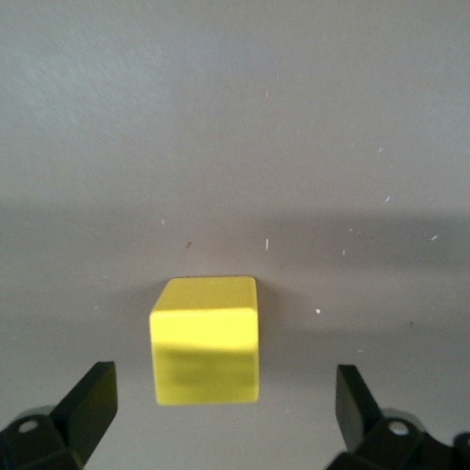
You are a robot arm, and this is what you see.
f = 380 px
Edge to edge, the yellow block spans 1.9 inches.
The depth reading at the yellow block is 6.8 inches.
